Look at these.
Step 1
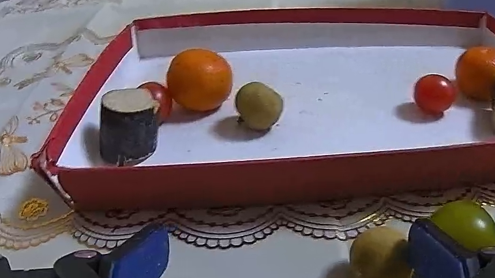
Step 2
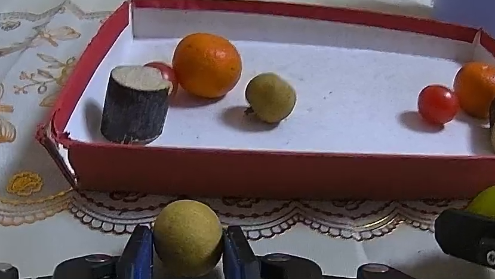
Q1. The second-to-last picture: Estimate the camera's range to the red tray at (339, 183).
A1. The red tray at (339, 183) sits about 7.9in away.

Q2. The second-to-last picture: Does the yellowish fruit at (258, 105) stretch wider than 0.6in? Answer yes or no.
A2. Yes.

